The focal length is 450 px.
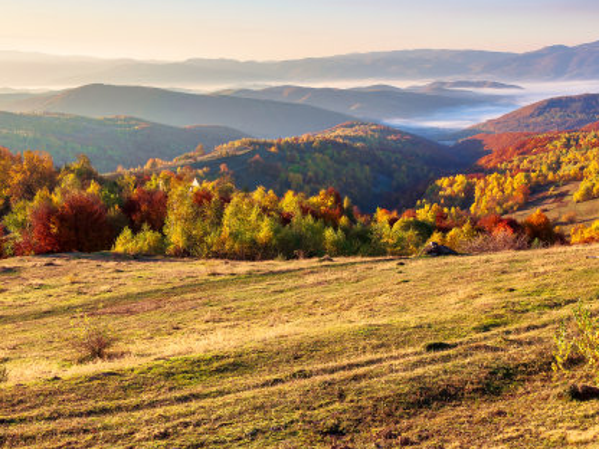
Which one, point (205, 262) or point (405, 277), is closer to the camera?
point (405, 277)

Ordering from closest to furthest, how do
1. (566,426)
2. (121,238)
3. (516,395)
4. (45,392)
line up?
(566,426) → (516,395) → (45,392) → (121,238)

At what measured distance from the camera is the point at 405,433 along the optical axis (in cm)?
1269

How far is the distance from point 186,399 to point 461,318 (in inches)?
554

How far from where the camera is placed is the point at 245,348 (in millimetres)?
20929

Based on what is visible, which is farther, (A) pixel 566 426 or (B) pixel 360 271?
(B) pixel 360 271

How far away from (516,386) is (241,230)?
61.4 meters

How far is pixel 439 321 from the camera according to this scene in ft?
73.7

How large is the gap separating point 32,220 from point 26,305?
48.5m

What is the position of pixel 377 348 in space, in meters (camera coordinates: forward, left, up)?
(19.38, -3.50, -5.55)

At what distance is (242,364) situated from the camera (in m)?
19.2

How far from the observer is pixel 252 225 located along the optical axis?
76.6 m

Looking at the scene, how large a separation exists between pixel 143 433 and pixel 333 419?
5836 mm

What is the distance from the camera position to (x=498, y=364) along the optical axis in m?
15.8

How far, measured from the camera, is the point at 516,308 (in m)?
22.7

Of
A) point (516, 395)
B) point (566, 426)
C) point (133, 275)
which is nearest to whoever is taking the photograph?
point (566, 426)

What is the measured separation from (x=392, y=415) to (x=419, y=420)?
0.88 meters

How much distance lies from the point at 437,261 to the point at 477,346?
2325 cm

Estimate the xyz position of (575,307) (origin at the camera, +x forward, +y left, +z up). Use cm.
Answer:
(2099, -1371, -413)

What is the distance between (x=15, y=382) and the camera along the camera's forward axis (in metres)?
18.7

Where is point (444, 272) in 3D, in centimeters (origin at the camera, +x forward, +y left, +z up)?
(3484, -1163, -391)

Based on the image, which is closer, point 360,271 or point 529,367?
point 529,367

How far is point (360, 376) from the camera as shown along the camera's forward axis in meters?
16.5
